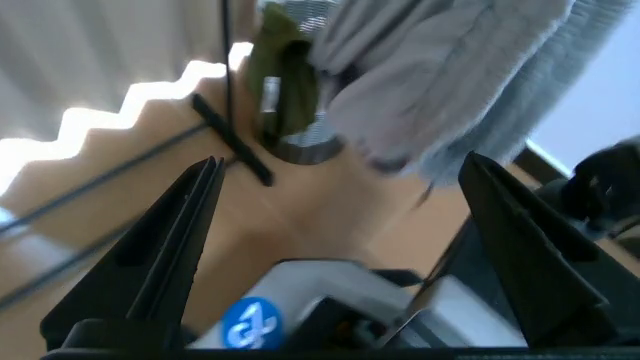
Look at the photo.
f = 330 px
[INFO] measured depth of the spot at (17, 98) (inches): 28.5
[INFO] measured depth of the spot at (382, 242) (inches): 37.4
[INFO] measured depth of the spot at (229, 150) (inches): 37.9
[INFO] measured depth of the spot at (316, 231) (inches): 36.2
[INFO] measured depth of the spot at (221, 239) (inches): 33.2
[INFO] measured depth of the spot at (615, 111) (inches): 40.5
